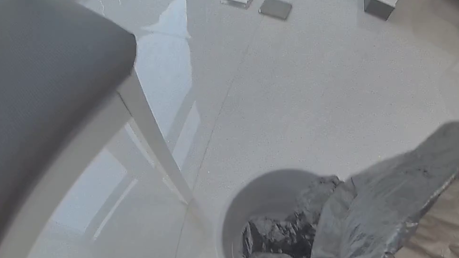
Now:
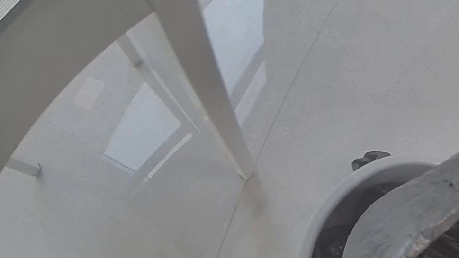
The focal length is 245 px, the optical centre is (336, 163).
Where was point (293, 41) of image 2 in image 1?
[213, 93]
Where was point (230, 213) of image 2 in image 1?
[179, 231]
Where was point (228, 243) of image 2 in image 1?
[180, 254]
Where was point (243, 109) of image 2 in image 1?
[179, 149]
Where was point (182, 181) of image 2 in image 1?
[139, 212]
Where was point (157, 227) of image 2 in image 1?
[124, 251]
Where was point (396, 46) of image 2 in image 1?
[295, 84]
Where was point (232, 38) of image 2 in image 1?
[164, 95]
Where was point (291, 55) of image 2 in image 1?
[211, 104]
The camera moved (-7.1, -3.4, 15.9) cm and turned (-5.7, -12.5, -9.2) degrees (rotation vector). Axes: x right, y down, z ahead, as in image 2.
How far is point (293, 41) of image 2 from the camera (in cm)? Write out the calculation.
In image 1: (213, 93)
Lens distortion: too large to triangulate
Depth by eye ≈ 51.7 cm
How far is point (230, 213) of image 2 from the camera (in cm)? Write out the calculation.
In image 1: (179, 231)
Lens distortion: too large to triangulate
Depth by eye ≈ 39.4 cm
